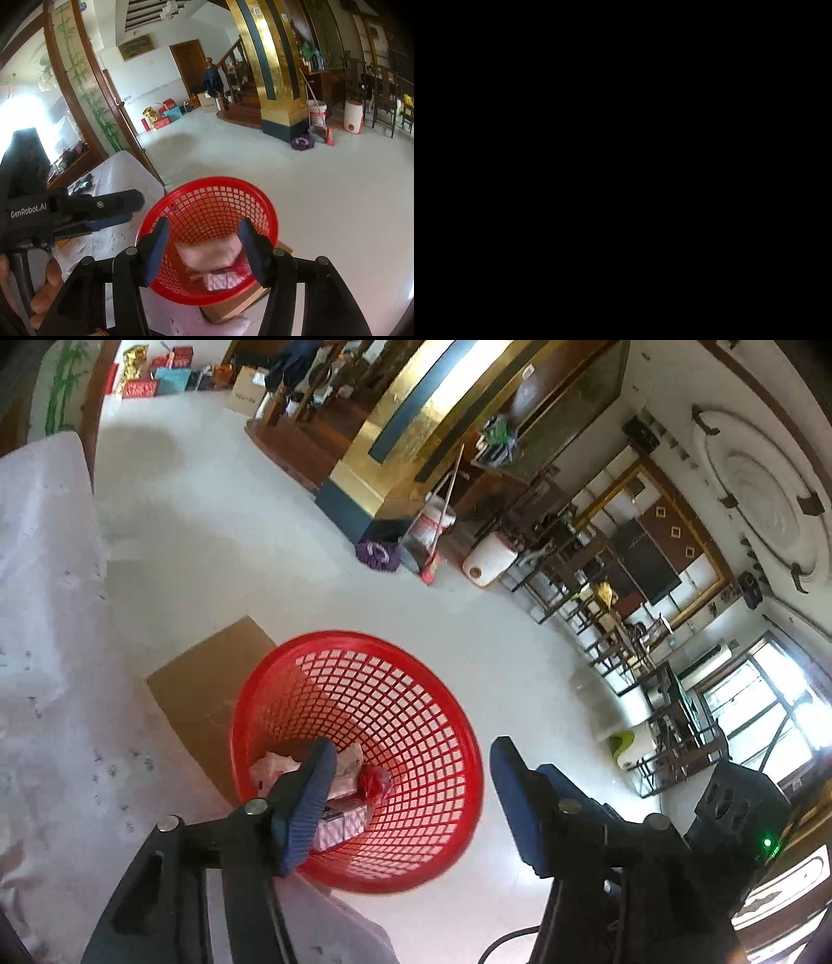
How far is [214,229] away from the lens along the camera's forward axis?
31.2 centimetres

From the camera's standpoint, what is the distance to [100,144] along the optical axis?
99.5 centimetres

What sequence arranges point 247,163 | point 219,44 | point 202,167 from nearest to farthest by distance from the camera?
point 247,163 < point 202,167 < point 219,44

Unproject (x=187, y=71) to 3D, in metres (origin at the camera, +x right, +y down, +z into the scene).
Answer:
(-0.563, -2.937, 4.192)

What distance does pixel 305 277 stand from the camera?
2.38 inches

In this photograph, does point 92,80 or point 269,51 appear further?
point 269,51

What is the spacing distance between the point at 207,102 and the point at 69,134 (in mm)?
2999

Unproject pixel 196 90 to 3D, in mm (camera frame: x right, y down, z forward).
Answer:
(-310, -2366, 4428)

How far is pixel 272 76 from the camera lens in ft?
4.496

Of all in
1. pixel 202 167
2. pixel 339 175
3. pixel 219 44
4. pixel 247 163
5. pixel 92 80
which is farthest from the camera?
pixel 219 44

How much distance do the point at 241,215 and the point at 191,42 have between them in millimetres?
5361

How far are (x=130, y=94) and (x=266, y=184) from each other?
4.166m

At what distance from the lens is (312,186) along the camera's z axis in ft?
3.672

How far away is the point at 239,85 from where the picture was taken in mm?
2864

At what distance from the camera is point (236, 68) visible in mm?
2705

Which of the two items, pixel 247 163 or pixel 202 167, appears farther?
pixel 202 167

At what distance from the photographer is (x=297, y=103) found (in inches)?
59.40

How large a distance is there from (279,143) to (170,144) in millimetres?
1827

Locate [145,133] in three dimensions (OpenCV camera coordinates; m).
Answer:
(-1.676, -0.965, 4.096)

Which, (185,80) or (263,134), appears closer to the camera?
(263,134)

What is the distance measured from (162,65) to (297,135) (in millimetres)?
4073

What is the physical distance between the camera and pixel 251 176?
4.814 feet

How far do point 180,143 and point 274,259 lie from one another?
103.78 inches
